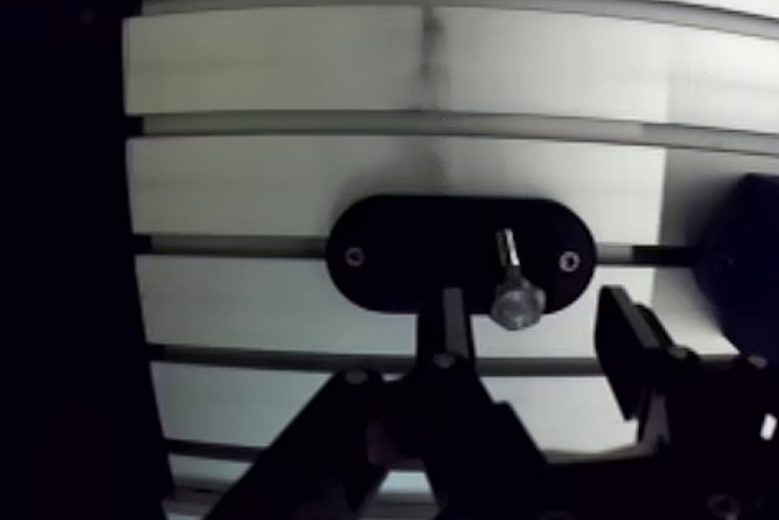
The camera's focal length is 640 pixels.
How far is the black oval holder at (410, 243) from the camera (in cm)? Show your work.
Actual span ≈ 10.4 cm
Opposite edges: (325, 254), (596, 254)
Span in the image = 596 − 325 = 271 px
Distance from the camera = focal length × actual span / span in the image = 640 × 10.4 / 271 = 24.6 cm
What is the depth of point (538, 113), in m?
0.23
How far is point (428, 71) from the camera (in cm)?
23.1
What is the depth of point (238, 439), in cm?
27.4
